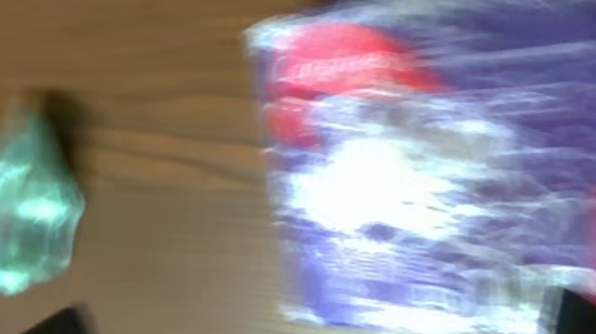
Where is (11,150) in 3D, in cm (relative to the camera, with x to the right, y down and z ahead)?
(-16.8, -1.0, 28.5)

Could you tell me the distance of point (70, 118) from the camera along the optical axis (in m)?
0.305

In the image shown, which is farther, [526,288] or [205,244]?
[205,244]

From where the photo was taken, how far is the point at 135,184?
29.3cm

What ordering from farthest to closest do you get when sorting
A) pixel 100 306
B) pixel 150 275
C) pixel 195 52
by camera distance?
pixel 100 306 > pixel 150 275 > pixel 195 52

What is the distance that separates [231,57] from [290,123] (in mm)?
94

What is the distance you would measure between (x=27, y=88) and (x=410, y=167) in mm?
272

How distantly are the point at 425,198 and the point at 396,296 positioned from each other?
0.037 m

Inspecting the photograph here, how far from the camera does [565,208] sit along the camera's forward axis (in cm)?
13.8

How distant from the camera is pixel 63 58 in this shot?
0.971ft

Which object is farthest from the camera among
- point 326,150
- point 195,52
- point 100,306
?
point 100,306

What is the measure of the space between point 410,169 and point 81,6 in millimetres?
227

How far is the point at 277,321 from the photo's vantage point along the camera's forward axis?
271 millimetres

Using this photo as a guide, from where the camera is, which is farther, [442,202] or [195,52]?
[195,52]

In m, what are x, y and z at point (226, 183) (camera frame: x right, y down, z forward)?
(-0.039, 0.009, 0.264)

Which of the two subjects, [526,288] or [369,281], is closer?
[526,288]

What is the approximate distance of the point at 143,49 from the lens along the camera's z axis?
26.9cm

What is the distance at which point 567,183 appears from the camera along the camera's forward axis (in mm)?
137

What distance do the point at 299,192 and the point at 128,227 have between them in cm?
17.3

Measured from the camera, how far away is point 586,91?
0.130m

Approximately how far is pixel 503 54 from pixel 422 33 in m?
0.024

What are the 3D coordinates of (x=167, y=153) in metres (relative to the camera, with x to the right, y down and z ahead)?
(-0.075, -0.008, 0.278)

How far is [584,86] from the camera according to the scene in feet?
0.427
